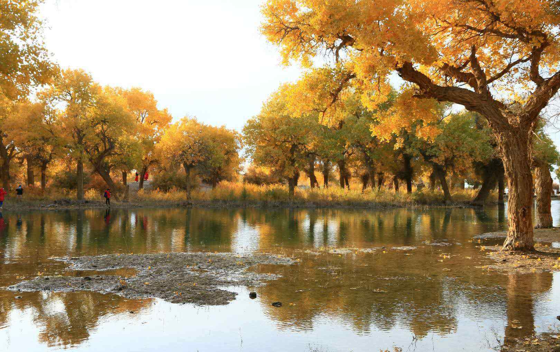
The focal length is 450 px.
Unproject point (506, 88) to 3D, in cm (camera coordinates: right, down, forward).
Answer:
(822, -317, 1616)

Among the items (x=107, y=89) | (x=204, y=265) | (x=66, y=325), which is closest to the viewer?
(x=66, y=325)

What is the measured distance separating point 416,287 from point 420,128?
31.1ft

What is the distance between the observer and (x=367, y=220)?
87.5 feet

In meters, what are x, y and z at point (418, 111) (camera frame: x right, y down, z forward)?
(4.65, -2.16, 14.98)

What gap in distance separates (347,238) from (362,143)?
27680 mm

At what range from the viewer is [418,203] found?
42.9 meters

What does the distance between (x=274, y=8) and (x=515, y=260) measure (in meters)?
10.6

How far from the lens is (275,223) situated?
24.3 m

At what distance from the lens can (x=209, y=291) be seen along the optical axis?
8422mm

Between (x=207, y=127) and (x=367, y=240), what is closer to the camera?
(x=367, y=240)

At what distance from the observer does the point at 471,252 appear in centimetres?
1348

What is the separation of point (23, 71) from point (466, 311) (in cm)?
1643

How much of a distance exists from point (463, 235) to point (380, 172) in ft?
104

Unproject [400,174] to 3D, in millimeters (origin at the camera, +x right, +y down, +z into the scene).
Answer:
(13001, -131, 48188)

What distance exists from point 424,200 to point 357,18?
3345 cm

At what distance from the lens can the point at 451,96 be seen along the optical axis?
44.6 feet

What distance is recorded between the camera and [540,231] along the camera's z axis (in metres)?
18.2

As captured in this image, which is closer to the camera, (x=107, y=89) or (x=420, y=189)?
(x=420, y=189)

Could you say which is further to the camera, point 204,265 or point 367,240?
point 367,240

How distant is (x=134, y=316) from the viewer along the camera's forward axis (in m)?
6.88

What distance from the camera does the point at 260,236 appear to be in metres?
18.0

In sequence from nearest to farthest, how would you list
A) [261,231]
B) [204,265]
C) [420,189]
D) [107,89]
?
[204,265], [261,231], [420,189], [107,89]
